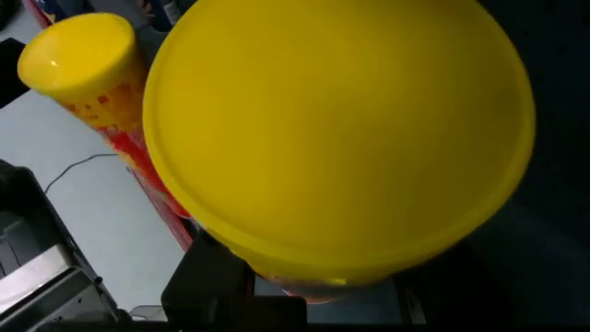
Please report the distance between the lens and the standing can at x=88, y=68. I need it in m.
0.170 m.
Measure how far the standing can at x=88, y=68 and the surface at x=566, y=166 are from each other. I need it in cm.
Around 38.4 cm.
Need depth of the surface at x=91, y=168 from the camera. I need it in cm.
146.9 cm or so.
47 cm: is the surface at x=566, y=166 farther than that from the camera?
no
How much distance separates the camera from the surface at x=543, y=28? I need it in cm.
I'd estimate 22.9 cm.
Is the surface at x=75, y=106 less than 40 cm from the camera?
yes
